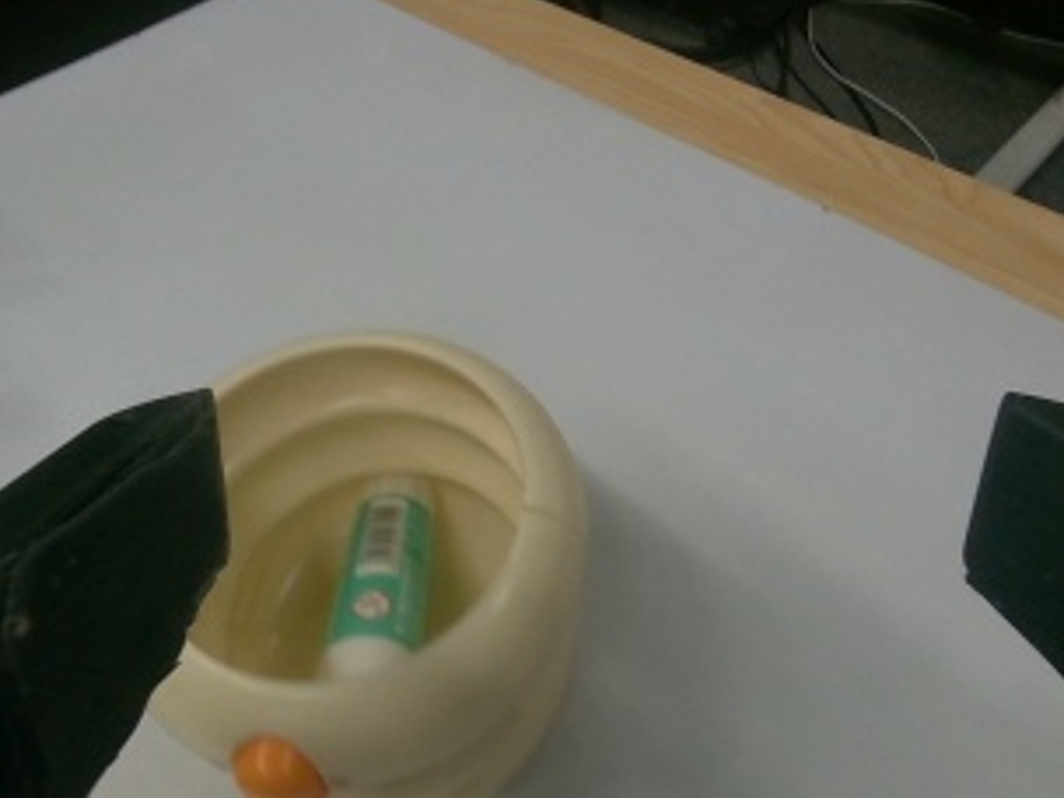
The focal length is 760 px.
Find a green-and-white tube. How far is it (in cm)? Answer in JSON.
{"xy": [379, 575], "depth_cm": 20.2}
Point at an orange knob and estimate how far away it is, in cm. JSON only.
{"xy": [271, 764], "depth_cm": 13.1}
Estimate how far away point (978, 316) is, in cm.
31.1
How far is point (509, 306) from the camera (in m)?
0.32
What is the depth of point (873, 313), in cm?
31.4
